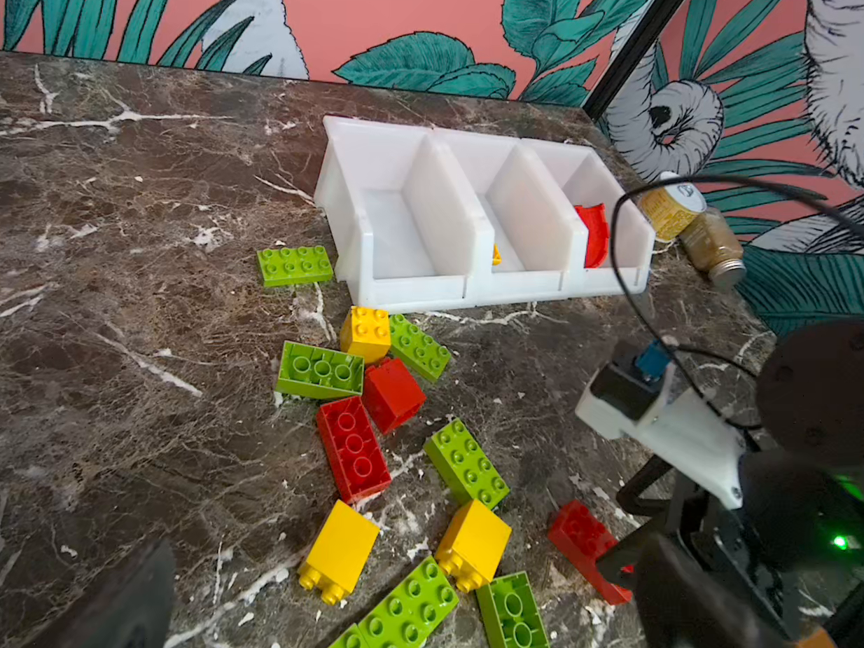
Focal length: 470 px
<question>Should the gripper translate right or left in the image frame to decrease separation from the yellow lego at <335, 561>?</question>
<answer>Left</answer>
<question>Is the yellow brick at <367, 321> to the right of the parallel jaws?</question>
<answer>No</answer>
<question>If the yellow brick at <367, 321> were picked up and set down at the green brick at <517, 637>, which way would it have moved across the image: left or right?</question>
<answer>Right</answer>
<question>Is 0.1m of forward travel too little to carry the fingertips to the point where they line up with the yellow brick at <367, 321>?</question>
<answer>Yes</answer>
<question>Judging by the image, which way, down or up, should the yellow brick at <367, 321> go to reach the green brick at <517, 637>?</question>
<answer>Down</answer>
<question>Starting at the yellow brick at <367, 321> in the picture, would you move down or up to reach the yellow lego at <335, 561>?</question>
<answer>Down</answer>
